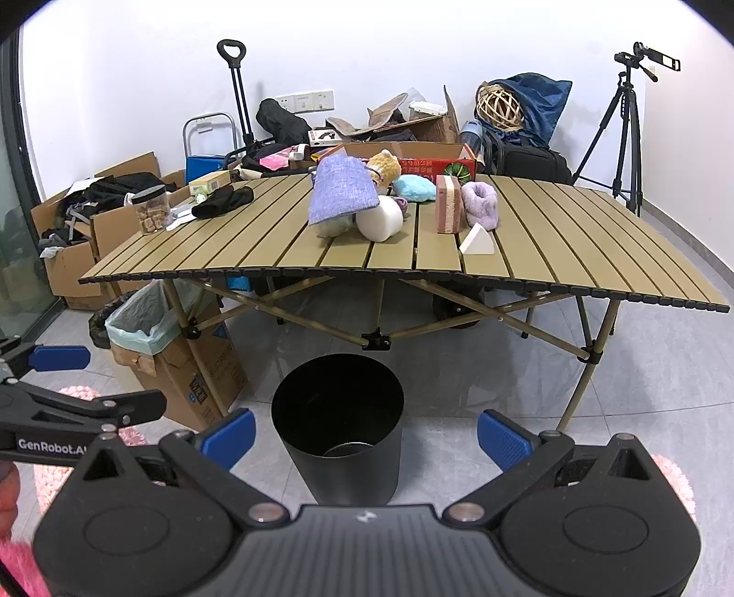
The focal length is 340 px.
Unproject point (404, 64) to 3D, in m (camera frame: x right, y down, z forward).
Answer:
(0.141, -1.063, 1.047)

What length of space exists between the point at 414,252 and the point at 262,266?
203mm

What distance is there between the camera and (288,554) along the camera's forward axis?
4.5 centimetres

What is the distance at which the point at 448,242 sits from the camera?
0.456 m

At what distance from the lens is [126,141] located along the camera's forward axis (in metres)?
1.294

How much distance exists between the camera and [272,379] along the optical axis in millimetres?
960

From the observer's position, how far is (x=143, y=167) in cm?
134.5

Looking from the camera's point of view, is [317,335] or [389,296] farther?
[389,296]

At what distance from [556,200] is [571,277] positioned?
1.202 ft

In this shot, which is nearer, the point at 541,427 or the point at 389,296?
the point at 541,427

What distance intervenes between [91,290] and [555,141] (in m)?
2.180

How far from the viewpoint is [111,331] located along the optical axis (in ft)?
2.071

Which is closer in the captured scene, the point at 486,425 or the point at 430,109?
the point at 486,425

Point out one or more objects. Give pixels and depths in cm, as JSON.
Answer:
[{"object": "table", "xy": [551, 257], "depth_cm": 41.4}]

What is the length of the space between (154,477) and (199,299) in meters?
0.712

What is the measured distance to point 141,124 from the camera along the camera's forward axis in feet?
4.052

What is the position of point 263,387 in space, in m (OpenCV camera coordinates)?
(-0.305, 0.158, 0.937)

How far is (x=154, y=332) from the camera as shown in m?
0.591
